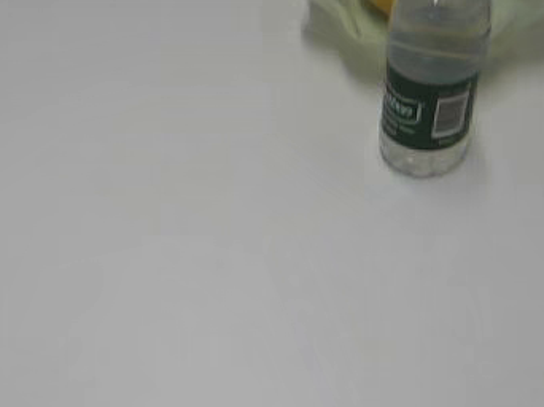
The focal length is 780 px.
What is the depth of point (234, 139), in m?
0.55
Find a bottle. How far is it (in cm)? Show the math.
Position in the image: (438, 42)
Endpoints: (386, 45), (484, 58)
Size in the image = √((484 − 386)² + (58 − 45)²) = 99 px
True size ≈ 5.7 cm
Distance from the camera = focal length × true size ÷ size in the image = 780 × 5.7 ÷ 99 = 44.9 cm
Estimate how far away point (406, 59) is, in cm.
45.4
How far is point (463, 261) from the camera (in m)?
0.47
